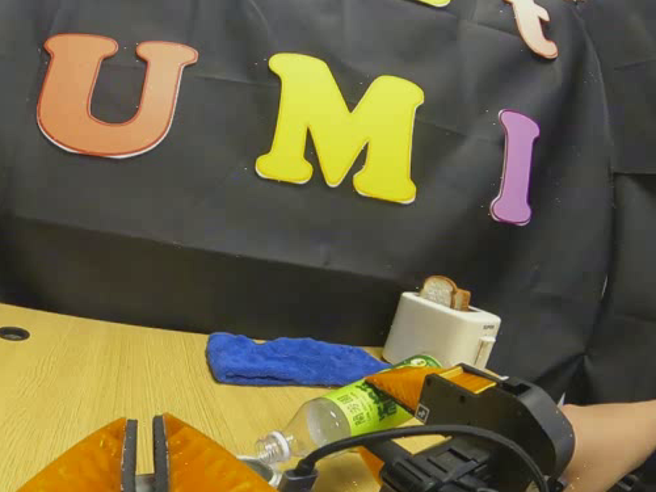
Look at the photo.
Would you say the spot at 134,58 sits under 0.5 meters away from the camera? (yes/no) No.
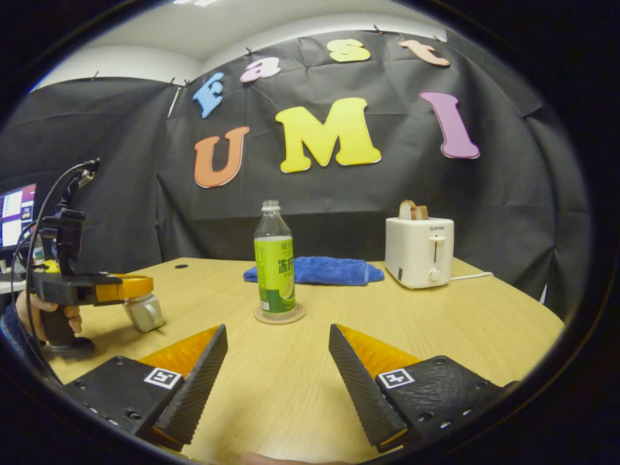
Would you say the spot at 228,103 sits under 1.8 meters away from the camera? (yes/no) Yes.
